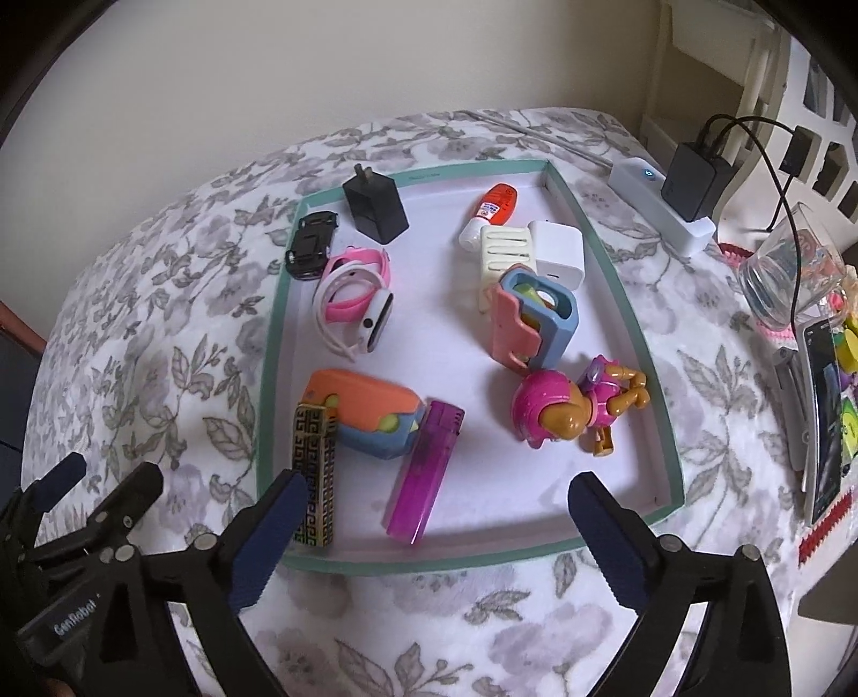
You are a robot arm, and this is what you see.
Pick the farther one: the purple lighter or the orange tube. The orange tube
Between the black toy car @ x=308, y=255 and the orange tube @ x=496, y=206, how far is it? 14.7 centimetres
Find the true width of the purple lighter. 1.9 centimetres
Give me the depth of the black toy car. 22.1 centimetres
